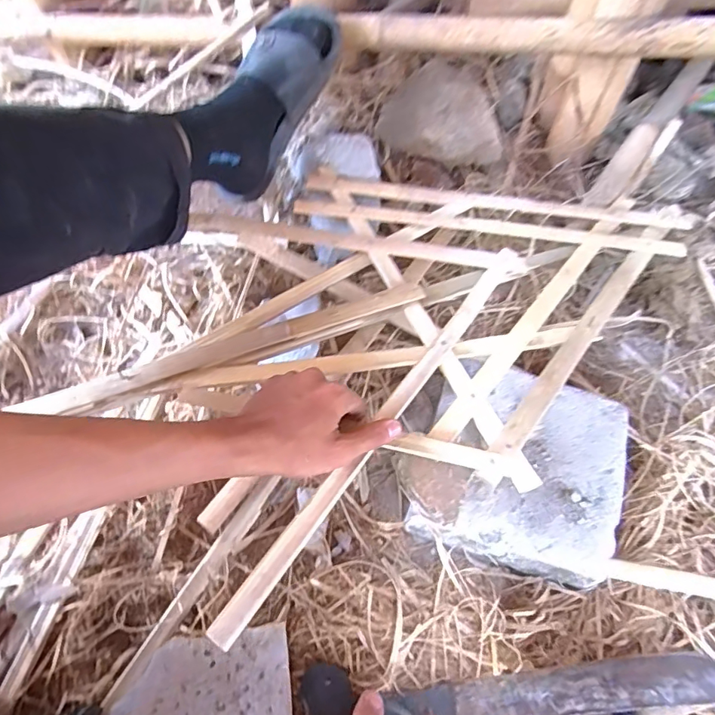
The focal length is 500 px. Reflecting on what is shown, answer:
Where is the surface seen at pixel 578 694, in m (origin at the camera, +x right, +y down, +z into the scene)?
(0.198, 0.300, 0.447)

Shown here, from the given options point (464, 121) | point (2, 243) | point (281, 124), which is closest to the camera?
point (2, 243)

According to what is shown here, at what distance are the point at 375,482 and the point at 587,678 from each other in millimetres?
274

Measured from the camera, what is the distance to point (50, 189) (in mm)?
431

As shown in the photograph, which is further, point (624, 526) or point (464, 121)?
point (464, 121)

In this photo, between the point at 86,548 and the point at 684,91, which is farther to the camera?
the point at 684,91

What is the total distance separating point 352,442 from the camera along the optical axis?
411 millimetres

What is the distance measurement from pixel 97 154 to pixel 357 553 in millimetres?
485

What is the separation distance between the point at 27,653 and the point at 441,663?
0.395 meters

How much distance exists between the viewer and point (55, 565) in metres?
0.521

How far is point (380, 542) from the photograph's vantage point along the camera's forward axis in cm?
55.8

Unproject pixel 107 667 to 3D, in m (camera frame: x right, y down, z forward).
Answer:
(-0.241, 0.298, 0.482)

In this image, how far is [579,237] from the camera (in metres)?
0.660

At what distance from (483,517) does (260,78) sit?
585mm

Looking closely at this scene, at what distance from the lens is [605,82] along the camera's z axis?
736mm

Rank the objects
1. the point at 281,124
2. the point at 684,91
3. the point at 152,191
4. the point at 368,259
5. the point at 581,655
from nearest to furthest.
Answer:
the point at 581,655 < the point at 152,191 < the point at 368,259 < the point at 281,124 < the point at 684,91

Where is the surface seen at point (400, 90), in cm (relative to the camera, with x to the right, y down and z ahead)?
(6.9, -43.3, 81.5)

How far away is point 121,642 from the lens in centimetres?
49.4

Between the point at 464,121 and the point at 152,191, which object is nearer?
the point at 152,191

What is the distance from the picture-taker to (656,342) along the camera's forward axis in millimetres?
709

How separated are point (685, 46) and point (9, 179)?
77.2 cm

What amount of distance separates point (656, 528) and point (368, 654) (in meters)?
0.325

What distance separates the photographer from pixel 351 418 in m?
0.448
